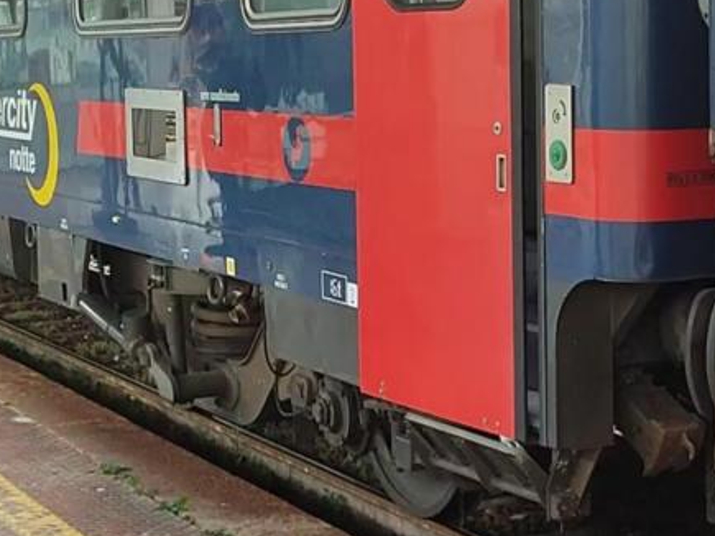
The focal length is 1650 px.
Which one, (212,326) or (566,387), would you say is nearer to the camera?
(566,387)

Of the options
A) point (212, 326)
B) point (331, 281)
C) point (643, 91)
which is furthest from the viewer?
point (212, 326)

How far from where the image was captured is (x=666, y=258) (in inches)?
170

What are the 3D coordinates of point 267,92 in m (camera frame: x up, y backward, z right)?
(0.63, -5.98, -0.33)

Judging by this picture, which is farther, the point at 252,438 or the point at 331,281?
the point at 252,438

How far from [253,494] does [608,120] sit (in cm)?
264

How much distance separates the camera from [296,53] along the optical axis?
5785mm

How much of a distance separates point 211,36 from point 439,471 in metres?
1.95

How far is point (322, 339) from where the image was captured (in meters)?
5.73

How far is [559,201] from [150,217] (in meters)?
2.91

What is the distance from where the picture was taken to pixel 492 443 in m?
4.89

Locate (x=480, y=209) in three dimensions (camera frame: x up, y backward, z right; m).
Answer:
(0.17, -4.77, 0.36)

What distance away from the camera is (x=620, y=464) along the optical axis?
20.1 feet

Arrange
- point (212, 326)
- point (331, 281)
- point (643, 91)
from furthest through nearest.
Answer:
1. point (212, 326)
2. point (331, 281)
3. point (643, 91)

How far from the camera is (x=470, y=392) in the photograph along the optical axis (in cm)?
490

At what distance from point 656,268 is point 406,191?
104 centimetres

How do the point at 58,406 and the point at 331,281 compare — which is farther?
the point at 58,406

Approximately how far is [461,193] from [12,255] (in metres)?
5.14

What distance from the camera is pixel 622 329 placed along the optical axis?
4.59 metres

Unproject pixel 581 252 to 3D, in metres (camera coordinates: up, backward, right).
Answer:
(0.04, -4.39, 0.60)

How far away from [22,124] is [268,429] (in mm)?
2093

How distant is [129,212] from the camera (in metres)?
7.23

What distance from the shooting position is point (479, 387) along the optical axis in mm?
4851
